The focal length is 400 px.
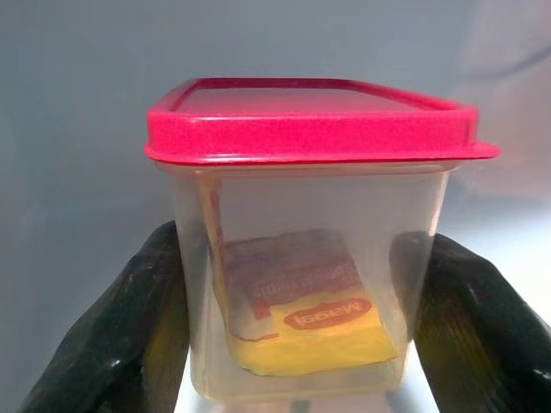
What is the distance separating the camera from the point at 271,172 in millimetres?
65

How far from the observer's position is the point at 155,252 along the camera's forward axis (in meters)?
0.079

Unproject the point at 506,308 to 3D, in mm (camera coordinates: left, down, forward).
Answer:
(-38, 17, 64)

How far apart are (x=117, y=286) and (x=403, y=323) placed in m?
0.061

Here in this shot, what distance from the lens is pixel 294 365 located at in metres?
0.088

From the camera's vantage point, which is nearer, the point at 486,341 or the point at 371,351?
the point at 486,341

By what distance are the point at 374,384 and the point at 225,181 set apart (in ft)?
0.199

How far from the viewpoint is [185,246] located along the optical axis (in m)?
0.077

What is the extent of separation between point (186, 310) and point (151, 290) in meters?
0.019

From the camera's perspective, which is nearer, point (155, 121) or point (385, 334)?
point (155, 121)

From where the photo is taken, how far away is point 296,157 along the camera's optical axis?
0.061m

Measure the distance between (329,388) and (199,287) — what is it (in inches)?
1.53

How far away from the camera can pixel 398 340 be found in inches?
3.53

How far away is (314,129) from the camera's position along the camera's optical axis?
0.060 metres

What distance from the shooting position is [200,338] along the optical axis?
8.6 centimetres

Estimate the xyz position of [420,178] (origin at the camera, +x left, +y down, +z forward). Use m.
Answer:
(-0.025, -0.005, 0.068)

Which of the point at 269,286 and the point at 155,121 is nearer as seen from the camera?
the point at 155,121

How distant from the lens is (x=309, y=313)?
3.41 inches

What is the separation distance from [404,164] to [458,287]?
2.5cm

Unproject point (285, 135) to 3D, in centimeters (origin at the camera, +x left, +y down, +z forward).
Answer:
(-0.2, -1.1, 6.1)
